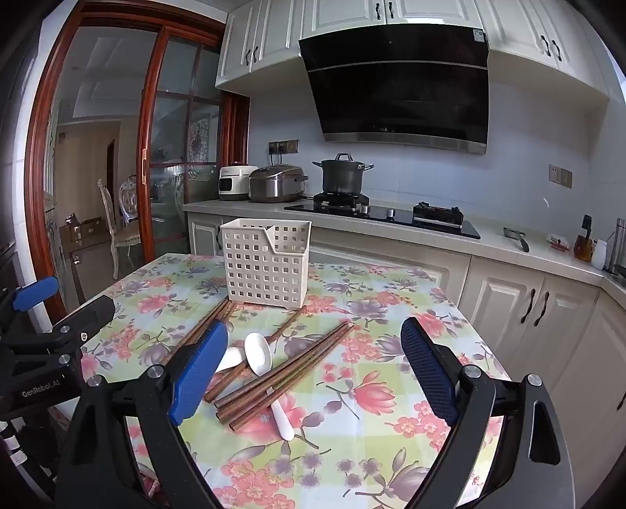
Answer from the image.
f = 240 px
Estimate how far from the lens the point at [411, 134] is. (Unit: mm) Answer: The point at [411, 134] sits about 1033 millimetres away.
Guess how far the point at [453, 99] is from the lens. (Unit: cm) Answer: That's 78.8 centimetres.
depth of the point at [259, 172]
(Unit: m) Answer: I'd say 1.261 metres.
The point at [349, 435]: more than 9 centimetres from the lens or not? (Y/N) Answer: Y
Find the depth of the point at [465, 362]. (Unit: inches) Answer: Somewhere near 11.4 inches.
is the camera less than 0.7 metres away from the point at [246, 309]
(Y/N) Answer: Y
